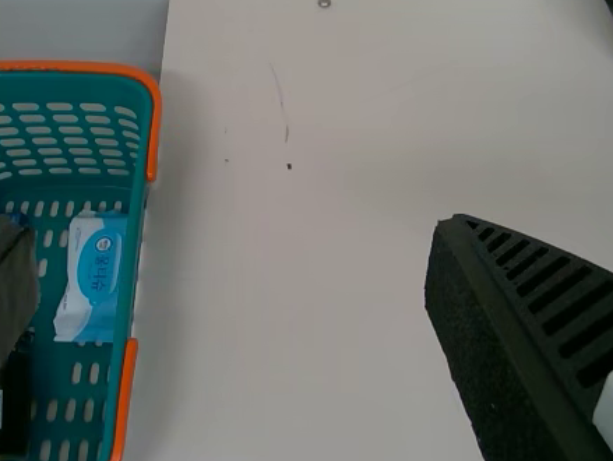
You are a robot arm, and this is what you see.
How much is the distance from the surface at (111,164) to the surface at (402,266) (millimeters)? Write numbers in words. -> Three hundred forty-four millimetres.
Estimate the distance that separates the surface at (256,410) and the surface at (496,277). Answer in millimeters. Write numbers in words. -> Three hundred fifty-four millimetres.
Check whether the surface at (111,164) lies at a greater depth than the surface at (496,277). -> Yes.
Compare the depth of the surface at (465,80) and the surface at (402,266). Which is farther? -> The surface at (465,80).
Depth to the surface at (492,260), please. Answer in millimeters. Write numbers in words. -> One hundred one millimetres.
